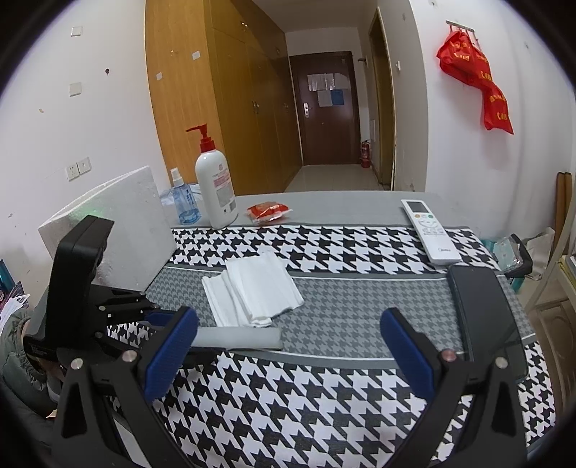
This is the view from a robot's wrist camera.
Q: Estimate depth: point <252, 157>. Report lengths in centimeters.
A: 178.1cm.
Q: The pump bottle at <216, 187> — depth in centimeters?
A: 37.0cm.
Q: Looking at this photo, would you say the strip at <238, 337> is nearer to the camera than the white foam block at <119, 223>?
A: Yep.
